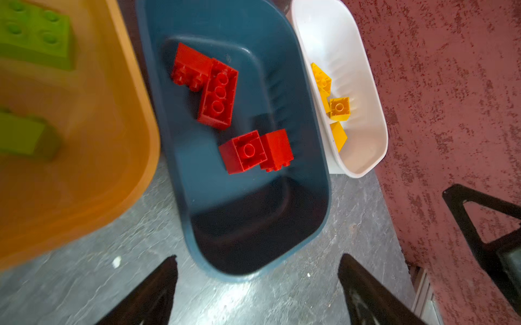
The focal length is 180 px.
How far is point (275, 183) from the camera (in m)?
0.249
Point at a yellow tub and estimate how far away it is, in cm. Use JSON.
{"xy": [64, 197], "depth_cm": 13.8}
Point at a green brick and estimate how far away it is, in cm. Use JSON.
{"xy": [44, 45], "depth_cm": 12.9}
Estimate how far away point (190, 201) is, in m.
0.187
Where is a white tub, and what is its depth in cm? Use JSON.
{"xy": [323, 22], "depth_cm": 30.8}
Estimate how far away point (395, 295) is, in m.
0.390
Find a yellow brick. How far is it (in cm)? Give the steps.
Location: (339, 133)
Edge pixels: (335, 122), (342, 146)
Span in pixels = √((342 − 335)² + (146 − 122)²) = 25 px
Physical span ≈ 3.7 cm
Distance = focal length × physical span ÷ span in pixels = 180 × 3.7 ÷ 25 = 26.6 cm
